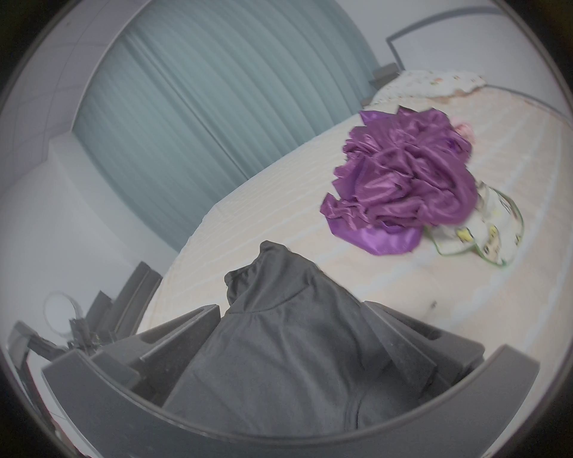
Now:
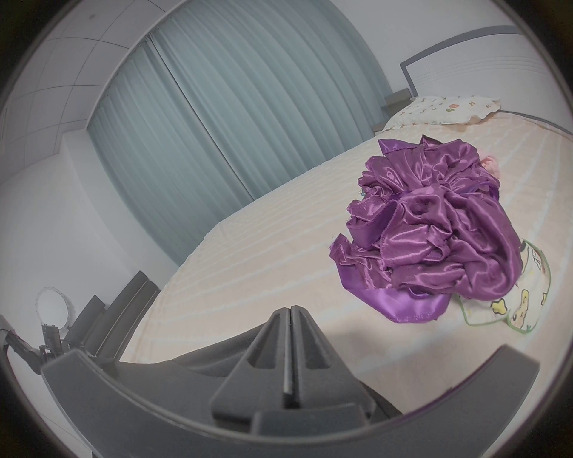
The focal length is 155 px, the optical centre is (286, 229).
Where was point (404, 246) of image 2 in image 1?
[376, 190]
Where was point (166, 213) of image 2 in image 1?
[162, 202]
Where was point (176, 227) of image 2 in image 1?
[173, 214]
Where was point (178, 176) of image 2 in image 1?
[170, 163]
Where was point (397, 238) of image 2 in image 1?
[370, 185]
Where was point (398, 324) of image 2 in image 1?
[378, 256]
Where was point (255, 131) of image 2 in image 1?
[244, 111]
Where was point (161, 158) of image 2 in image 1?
[152, 147]
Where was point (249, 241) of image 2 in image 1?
[247, 214]
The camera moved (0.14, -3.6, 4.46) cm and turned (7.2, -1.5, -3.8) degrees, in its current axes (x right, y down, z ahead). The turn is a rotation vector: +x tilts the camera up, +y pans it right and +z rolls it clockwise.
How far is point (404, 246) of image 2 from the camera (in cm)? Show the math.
Same point in image 1: (376, 190)
Lens distortion: too large to triangulate
Depth by eye ≈ 13.0 cm
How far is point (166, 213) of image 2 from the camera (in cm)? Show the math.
Same point in image 1: (162, 202)
Lens distortion: too large to triangulate
Depth by eye ≈ 161.5 cm
